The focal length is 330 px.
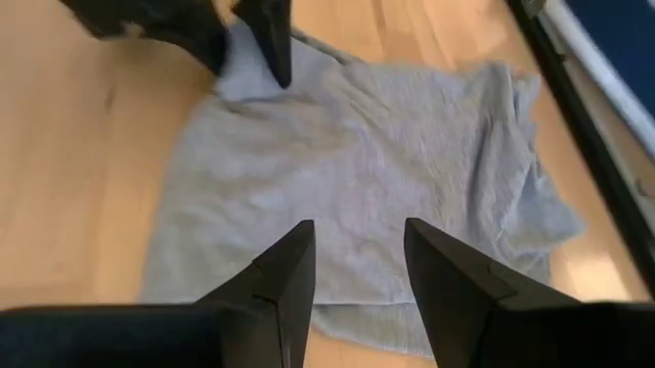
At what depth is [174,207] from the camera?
21.2 cm

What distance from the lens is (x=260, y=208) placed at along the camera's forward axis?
0.228 m

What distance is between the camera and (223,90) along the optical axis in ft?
0.804

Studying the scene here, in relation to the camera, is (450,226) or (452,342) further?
(450,226)

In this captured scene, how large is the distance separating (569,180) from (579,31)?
0.660 ft

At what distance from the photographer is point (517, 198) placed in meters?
0.254

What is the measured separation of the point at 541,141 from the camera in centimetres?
37.3

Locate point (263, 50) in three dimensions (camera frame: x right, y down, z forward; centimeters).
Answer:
(-4.4, -9.3, 22.7)

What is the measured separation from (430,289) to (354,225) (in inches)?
5.31

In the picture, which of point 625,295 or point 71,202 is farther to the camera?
point 625,295

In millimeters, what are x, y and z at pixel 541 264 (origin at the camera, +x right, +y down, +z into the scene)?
(179, 66, 273)

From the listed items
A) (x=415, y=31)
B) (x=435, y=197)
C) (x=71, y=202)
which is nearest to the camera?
(x=71, y=202)

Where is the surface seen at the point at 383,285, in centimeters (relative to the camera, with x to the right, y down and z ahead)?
(3.6, 6.4, 20.8)

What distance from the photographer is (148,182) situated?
0.703ft

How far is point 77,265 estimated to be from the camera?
18.4cm

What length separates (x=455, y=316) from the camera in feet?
0.232

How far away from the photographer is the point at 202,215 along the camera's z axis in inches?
8.45

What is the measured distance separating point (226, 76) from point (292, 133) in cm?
6.3

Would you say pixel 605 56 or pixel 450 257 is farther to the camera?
pixel 605 56

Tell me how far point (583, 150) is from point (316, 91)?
32.9 cm

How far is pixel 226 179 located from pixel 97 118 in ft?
0.310

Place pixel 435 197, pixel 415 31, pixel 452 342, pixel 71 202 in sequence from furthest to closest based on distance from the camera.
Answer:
pixel 415 31
pixel 435 197
pixel 71 202
pixel 452 342

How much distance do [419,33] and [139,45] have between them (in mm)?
287
